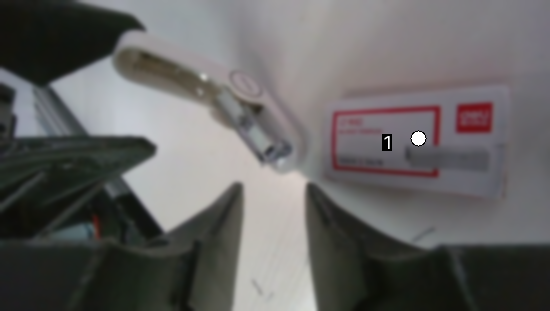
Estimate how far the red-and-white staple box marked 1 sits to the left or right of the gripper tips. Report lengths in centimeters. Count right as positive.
5.4
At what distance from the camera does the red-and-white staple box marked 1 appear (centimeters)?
10.4
